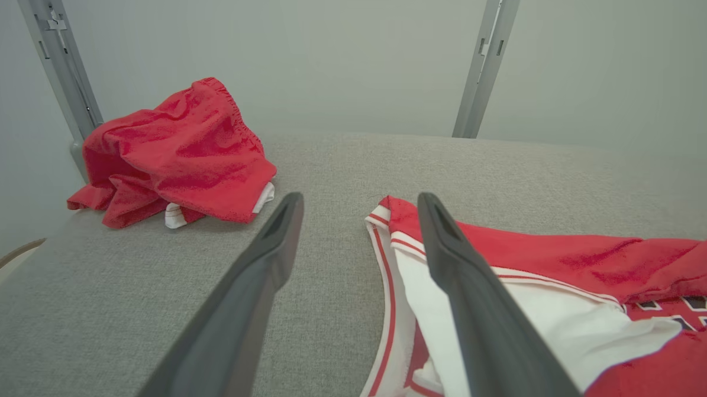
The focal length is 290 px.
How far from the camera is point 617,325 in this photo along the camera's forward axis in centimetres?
17.0

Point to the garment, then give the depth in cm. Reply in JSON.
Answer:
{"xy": [559, 266], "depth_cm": 22.3}

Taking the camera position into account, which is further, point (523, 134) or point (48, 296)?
point (523, 134)

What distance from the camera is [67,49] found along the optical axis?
23.27 inches

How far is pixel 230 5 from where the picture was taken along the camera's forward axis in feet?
1.964

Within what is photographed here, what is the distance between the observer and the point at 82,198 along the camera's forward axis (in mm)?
292

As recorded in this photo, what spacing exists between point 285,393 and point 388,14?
710mm

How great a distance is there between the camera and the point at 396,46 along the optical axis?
665 millimetres

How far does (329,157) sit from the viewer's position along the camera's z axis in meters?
0.386

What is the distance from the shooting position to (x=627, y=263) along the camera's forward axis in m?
0.228

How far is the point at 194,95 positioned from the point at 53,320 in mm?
226

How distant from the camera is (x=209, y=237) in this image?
25.7 centimetres

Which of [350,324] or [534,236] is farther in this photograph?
[534,236]

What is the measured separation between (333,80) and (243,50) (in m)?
0.223

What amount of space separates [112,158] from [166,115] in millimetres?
64

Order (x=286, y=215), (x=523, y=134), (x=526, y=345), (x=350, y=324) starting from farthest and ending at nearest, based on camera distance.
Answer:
(x=523, y=134)
(x=350, y=324)
(x=286, y=215)
(x=526, y=345)

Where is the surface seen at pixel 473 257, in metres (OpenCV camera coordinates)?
(0.032, 0.016, 0.078)

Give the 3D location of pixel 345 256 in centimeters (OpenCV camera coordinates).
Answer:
(-0.7, 4.9, 24.8)
